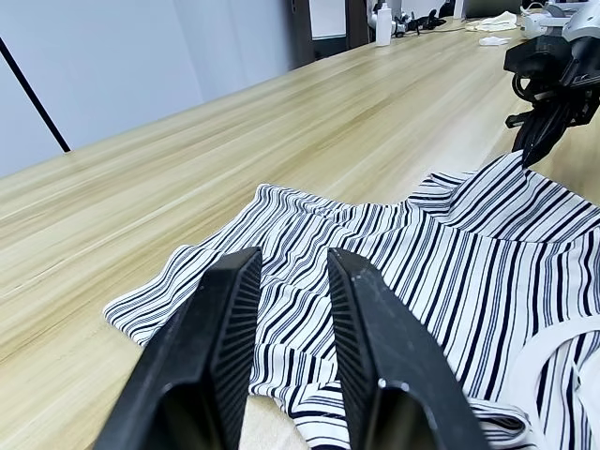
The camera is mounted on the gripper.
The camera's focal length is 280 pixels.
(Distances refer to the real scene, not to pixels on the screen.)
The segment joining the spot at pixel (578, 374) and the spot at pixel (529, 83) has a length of 0.267 metres.
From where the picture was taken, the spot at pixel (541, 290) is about 0.240 metres away.
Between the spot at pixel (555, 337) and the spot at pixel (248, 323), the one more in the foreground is the spot at pixel (248, 323).
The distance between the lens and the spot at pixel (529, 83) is 0.282 metres.
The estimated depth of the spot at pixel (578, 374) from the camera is 0.191 metres.
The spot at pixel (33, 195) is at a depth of 0.552 metres.
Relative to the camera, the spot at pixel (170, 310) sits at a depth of 0.288 metres.
